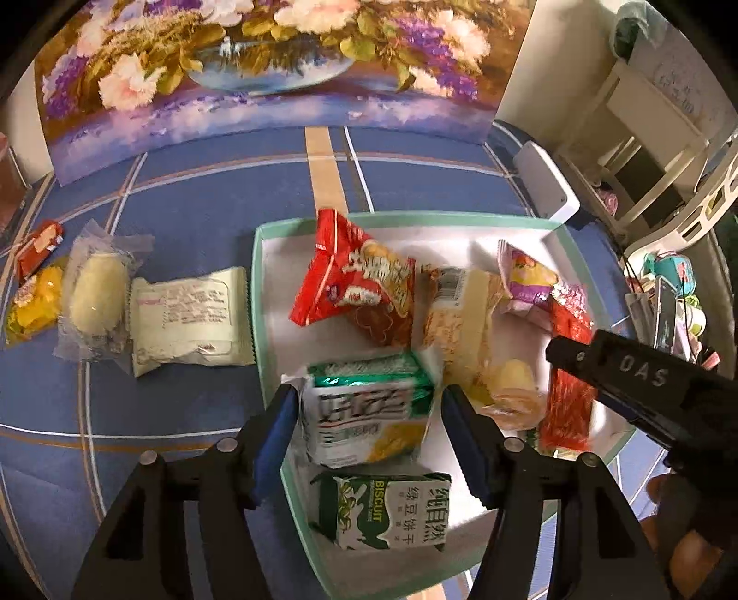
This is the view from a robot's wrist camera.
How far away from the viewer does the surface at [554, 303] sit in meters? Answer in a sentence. The depth is 0.175 m.
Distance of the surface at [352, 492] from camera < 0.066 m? No
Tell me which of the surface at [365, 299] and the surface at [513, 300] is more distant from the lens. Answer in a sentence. My answer is the surface at [513, 300].
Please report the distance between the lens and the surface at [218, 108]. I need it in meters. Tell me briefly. About 0.207 m.
